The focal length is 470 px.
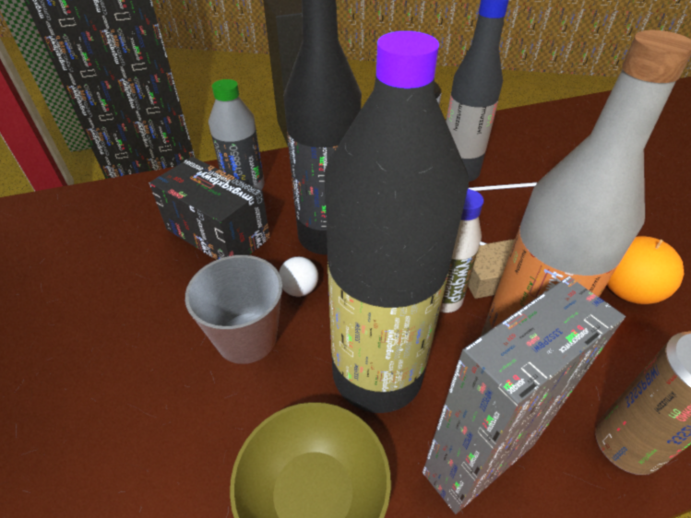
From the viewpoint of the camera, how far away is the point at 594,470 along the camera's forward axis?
0.390 metres

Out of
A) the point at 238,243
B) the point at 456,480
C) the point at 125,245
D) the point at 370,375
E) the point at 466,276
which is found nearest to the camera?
the point at 456,480

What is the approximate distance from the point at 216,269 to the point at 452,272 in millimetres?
229

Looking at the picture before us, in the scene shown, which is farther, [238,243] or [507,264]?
[238,243]

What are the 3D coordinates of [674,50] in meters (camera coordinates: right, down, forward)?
(0.174, -0.110, 0.246)

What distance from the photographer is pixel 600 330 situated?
261mm

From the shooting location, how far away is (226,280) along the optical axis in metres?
0.464

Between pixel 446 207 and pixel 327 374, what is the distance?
24.8 cm

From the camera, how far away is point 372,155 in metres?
0.249

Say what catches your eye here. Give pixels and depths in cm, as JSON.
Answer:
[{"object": "bottle", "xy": [478, 85], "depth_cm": 55.7}, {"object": "ball", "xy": [298, 276], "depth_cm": 48.8}, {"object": "box", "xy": [211, 209], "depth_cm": 50.4}]

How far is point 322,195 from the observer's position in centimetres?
49.6

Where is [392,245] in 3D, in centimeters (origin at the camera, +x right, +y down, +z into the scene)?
(2.7, -0.8, 27.0)

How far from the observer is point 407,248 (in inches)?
10.70

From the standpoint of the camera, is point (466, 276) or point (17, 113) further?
point (17, 113)

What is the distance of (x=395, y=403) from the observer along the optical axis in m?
0.415

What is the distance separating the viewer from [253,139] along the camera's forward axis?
591 mm

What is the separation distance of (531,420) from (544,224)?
13.3cm

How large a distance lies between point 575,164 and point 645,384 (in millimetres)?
168
